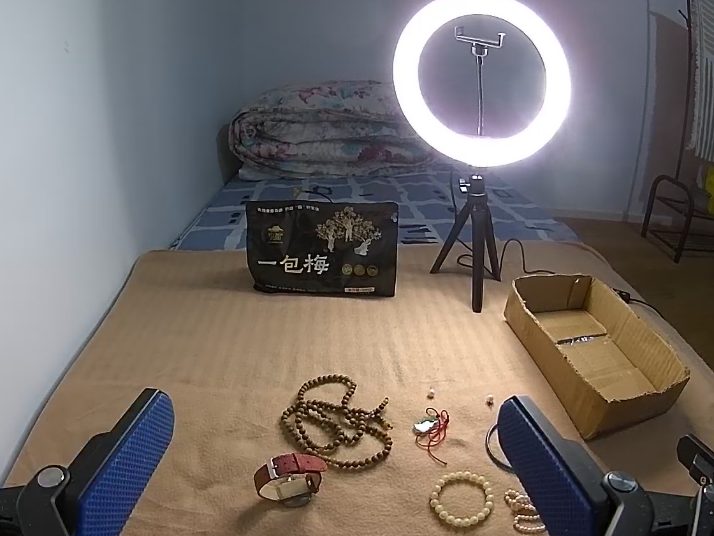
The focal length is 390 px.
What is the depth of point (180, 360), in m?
0.485
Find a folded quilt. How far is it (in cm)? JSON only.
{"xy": [324, 130], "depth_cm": 124.1}
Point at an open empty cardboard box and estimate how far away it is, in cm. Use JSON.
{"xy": [595, 353], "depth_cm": 45.7}
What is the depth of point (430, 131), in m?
0.522
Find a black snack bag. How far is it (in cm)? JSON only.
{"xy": [324, 251], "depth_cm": 60.6}
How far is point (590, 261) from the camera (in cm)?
72.3
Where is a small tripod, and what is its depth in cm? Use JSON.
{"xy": [480, 245], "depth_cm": 57.5}
